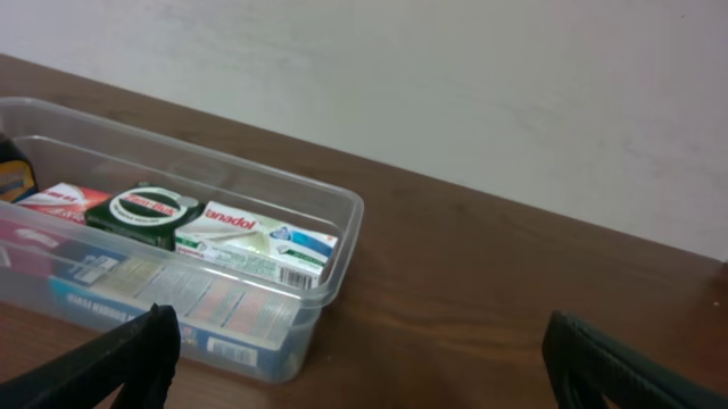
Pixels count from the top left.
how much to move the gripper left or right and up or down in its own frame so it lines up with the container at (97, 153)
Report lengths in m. Left: 0.234 meters and down: 0.024 meters.
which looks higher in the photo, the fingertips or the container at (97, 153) The container at (97, 153).
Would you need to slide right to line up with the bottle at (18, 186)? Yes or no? No.
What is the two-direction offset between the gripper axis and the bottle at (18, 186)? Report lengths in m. Left: 0.277 meters and down: 0.039 meters.
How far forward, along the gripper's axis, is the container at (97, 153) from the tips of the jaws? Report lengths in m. Approx. 0.238 meters.
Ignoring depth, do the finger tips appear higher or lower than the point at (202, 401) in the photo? Higher.
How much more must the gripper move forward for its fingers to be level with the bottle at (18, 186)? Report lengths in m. Approx. 0.199 meters.
